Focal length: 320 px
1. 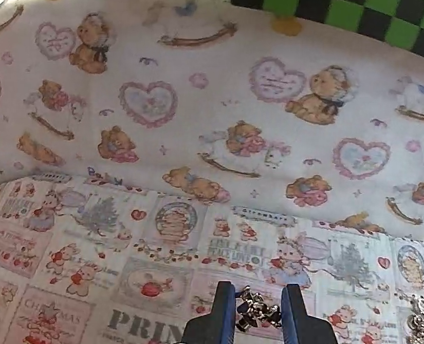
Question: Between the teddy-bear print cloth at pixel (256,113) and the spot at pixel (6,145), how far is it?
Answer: Roughly 7.9 inches.

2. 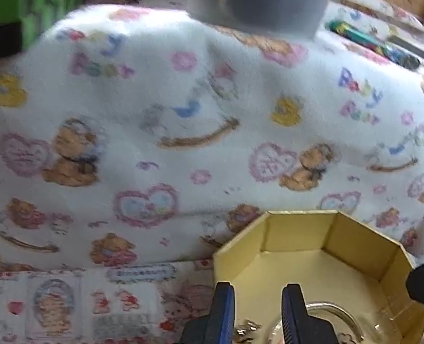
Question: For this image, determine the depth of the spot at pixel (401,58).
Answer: I'd say 6.6 inches.

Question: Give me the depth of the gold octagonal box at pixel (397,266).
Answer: It's roughly 6.7 inches from the lens.

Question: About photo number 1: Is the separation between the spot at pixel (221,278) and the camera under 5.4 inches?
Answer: no

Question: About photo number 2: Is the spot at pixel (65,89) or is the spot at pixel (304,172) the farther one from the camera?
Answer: Farther: the spot at pixel (304,172)

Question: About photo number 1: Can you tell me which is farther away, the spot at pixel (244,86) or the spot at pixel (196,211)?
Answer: The spot at pixel (196,211) lies farther out.

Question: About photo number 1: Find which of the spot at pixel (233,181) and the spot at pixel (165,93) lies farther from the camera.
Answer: That's the spot at pixel (233,181).

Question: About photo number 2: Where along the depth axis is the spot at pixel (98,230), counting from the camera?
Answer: Somewhere near 6.8 inches.

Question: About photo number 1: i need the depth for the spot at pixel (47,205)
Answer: Looks like 8.4 inches.

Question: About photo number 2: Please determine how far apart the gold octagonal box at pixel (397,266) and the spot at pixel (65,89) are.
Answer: My estimate is 8.3 inches.

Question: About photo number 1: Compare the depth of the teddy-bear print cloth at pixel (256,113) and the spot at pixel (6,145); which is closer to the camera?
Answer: Pretty sure it's the teddy-bear print cloth at pixel (256,113).

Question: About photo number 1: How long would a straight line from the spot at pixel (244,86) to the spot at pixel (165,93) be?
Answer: approx 1.8 inches

